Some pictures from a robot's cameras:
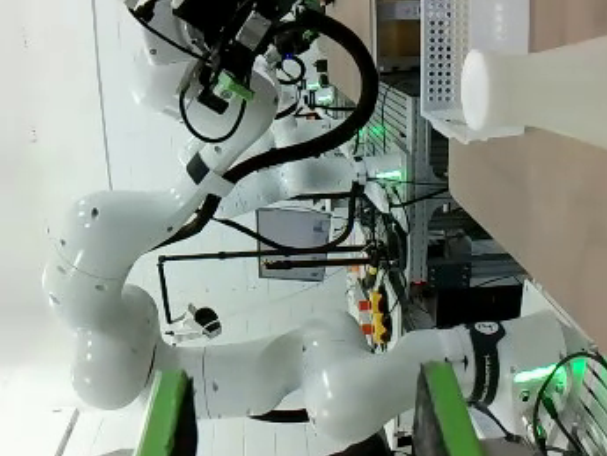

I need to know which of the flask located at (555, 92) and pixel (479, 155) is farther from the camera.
pixel (479, 155)
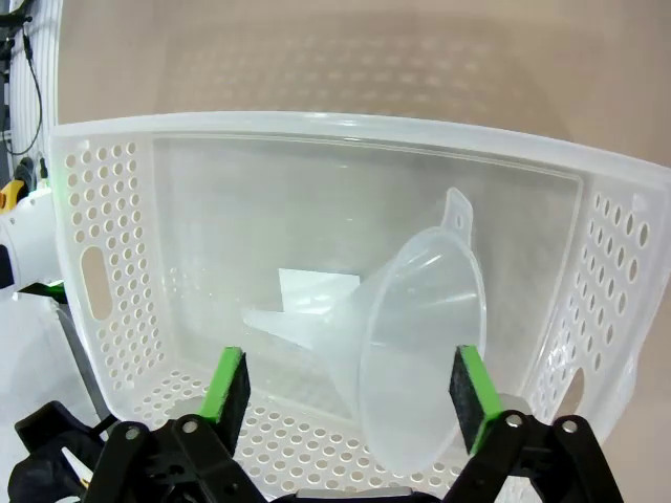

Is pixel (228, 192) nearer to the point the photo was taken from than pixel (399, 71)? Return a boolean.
false
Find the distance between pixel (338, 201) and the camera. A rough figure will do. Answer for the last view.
approximately 197 mm
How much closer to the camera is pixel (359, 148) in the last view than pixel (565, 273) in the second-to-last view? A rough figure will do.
435 mm
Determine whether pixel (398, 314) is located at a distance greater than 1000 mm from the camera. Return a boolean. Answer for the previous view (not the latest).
true
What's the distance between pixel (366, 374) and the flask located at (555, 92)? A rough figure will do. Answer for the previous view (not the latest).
approximately 552 mm
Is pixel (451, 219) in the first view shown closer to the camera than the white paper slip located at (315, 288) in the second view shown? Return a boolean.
false
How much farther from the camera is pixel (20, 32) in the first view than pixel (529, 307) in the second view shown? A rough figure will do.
3742 mm
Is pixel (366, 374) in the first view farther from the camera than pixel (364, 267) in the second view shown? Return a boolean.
true
